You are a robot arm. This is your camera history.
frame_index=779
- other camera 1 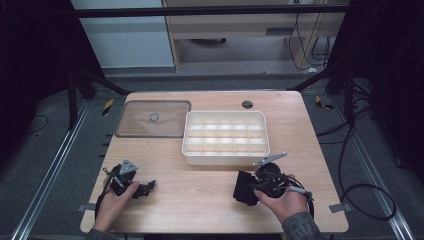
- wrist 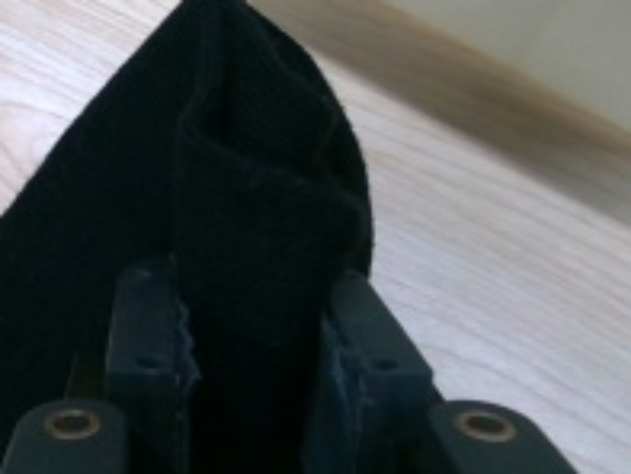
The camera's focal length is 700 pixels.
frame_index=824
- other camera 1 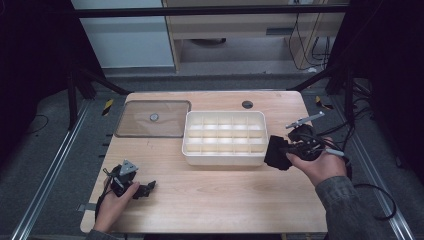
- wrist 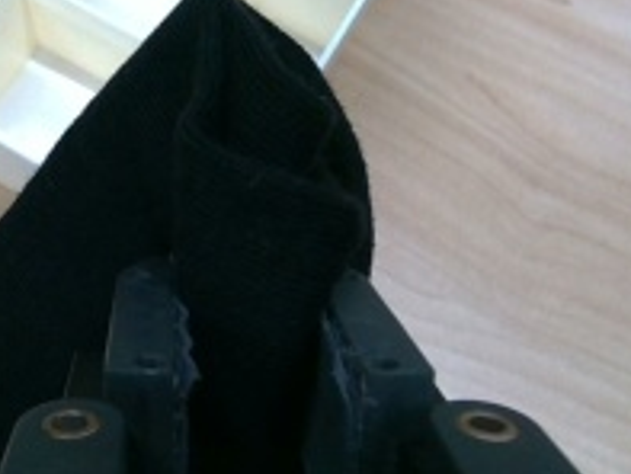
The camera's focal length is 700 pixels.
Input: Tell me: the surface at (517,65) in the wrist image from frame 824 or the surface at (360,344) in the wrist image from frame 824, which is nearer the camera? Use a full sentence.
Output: Of the surface at (517,65) in the wrist image from frame 824 and the surface at (360,344) in the wrist image from frame 824, the lower depth value goes to the surface at (360,344) in the wrist image from frame 824.
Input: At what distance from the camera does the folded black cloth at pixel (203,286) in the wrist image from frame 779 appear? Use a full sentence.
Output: The z-distance from the camera to the folded black cloth at pixel (203,286) in the wrist image from frame 779 is 8.8 centimeters.
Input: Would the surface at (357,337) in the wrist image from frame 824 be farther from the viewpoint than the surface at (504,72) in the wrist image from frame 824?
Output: No
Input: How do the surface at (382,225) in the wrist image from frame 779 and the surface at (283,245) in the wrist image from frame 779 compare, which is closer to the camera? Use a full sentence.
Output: Comparing the surface at (382,225) in the wrist image from frame 779 with the surface at (283,245) in the wrist image from frame 779, the nearer to the camera is the surface at (283,245) in the wrist image from frame 779.
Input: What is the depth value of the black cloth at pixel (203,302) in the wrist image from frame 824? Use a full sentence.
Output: The z-distance from the camera to the black cloth at pixel (203,302) in the wrist image from frame 824 is 8.8 centimeters.
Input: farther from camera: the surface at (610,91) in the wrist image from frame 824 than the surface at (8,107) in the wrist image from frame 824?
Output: Yes
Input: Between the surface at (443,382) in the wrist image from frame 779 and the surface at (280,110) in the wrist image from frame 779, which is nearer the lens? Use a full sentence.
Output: Of the surface at (280,110) in the wrist image from frame 779 and the surface at (443,382) in the wrist image from frame 779, the lower depth value goes to the surface at (280,110) in the wrist image from frame 779.
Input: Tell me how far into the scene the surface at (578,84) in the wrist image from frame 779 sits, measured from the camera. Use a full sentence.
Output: Seen from the camera, the surface at (578,84) in the wrist image from frame 779 lies at a depth of 18.6 centimeters.
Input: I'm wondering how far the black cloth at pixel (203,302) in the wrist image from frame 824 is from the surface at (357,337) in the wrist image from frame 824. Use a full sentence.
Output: The surface at (357,337) in the wrist image from frame 824 and the black cloth at pixel (203,302) in the wrist image from frame 824 are 2.0 centimeters apart.
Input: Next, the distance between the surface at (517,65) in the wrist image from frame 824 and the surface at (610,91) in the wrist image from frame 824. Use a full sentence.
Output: Going straight from the surface at (517,65) in the wrist image from frame 824 to the surface at (610,91) in the wrist image from frame 824 covers 4.1 centimeters.
